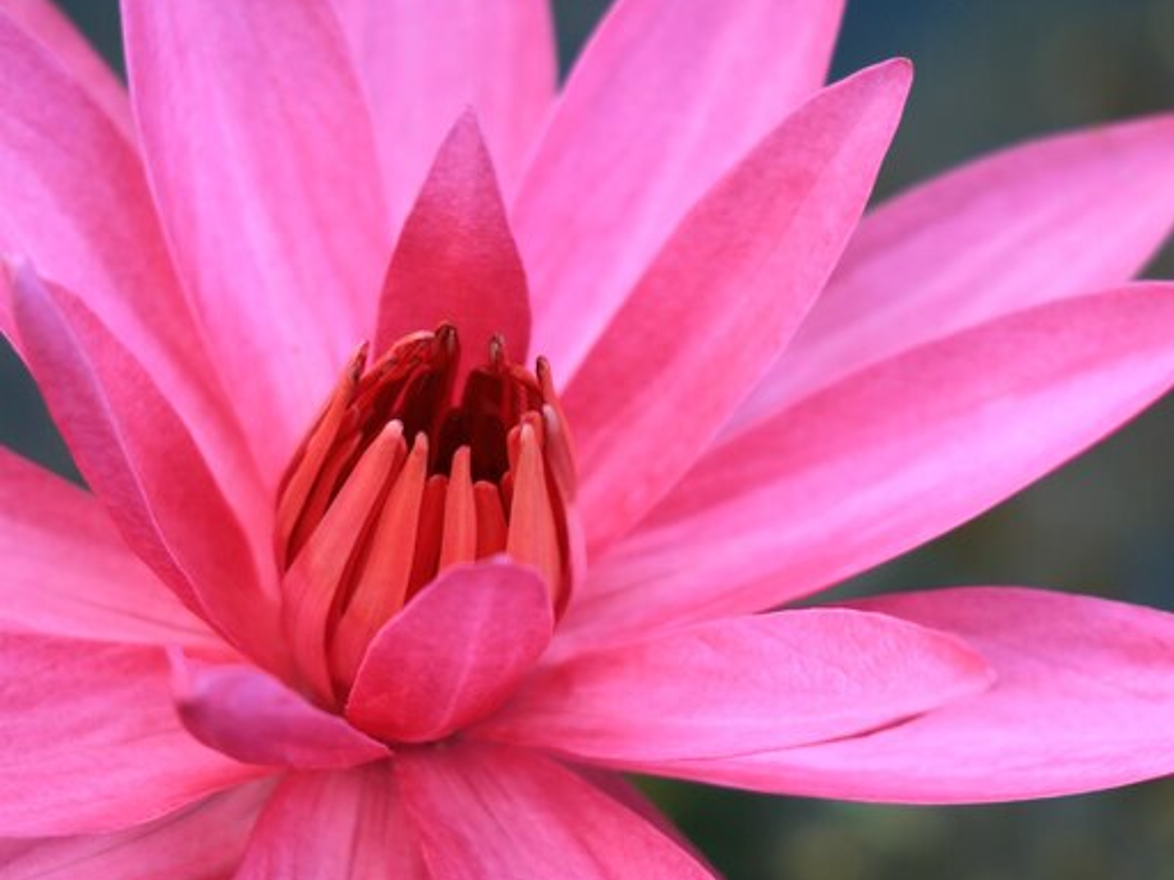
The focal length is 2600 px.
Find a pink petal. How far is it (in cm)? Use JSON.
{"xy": [1062, 704], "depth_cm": 19.1}
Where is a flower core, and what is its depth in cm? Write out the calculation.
Position in the image: (418, 496)
Opposite edges: (285, 629), (542, 363)
Apparent size = sqrt((542 - 285)**2 + (629 - 363)**2) = 370 px
Real size ~ 2.7 cm
Distance = focal length * real size / apparent size = 2600 * 2.7 / 370 = 19.0 cm
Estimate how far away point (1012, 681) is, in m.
0.193
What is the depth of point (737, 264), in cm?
20.3
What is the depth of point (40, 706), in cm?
17.8
